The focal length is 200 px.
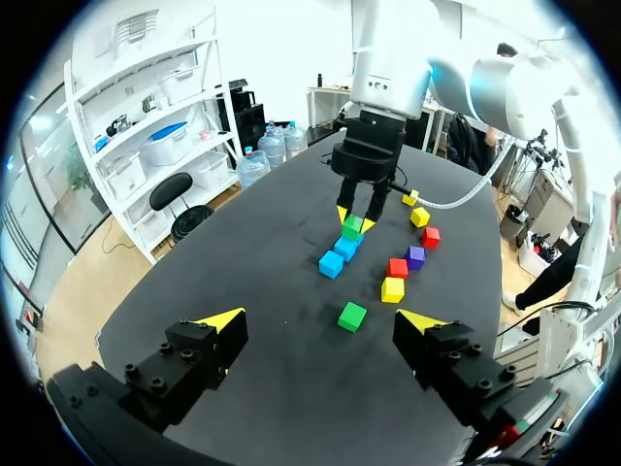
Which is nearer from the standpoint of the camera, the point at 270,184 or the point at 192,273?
the point at 192,273

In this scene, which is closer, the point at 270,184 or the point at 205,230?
the point at 205,230

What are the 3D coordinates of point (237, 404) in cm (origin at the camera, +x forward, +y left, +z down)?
(19.8, 11.7, 23.6)

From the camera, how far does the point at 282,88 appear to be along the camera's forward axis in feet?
6.691

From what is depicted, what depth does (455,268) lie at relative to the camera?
1.133 ft

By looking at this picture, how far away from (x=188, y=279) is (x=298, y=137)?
72.78 inches

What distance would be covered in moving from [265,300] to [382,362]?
20.9 cm

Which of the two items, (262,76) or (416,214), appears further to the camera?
(262,76)

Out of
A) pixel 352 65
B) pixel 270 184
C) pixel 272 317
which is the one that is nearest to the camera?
pixel 272 317

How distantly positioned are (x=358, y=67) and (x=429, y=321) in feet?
0.867

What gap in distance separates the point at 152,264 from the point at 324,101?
313.1 centimetres

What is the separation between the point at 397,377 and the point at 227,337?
262 mm

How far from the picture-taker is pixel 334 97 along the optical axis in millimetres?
2801

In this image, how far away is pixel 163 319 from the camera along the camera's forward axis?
274mm

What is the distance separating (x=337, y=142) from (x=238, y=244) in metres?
0.567

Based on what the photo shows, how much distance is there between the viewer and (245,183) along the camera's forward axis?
4.917 feet

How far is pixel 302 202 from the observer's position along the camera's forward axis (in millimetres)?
483

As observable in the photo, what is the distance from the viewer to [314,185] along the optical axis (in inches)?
20.86

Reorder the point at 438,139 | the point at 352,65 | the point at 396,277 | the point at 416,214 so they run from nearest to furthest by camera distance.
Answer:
the point at 396,277, the point at 416,214, the point at 438,139, the point at 352,65

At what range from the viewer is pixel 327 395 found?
0.215m

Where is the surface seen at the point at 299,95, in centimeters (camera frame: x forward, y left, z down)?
(229.4, 28.0, -193.4)

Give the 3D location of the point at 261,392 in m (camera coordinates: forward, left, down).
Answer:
(0.215, 0.081, 0.216)

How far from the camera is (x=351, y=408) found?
20.1cm
